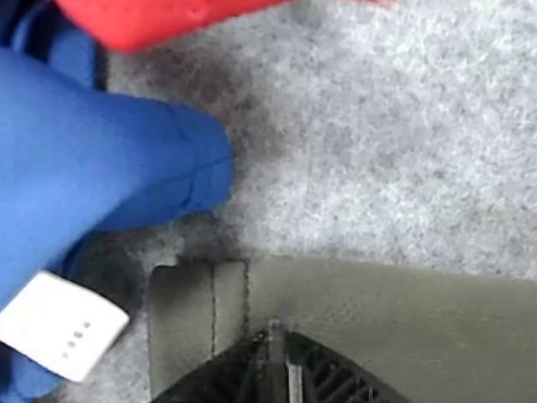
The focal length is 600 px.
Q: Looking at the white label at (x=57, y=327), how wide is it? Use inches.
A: 0.6 inches
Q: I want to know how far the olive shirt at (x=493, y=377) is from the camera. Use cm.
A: 12.3 centimeters
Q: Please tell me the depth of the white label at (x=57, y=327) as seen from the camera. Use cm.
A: 8.9 centimeters
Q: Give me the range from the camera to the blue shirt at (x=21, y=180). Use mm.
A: 81 millimeters
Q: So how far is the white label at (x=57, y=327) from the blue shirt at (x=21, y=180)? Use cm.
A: 2.2 centimeters
